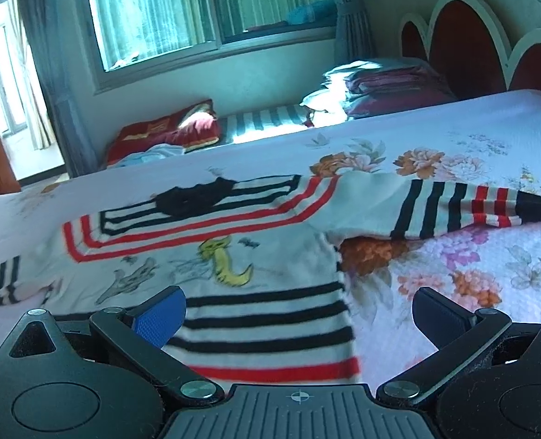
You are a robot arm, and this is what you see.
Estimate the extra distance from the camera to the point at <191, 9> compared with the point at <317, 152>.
116 centimetres.

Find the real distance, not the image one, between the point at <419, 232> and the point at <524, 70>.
101 centimetres.

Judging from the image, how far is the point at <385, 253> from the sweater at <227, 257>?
21 centimetres.

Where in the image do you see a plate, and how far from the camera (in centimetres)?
No plate in this image.

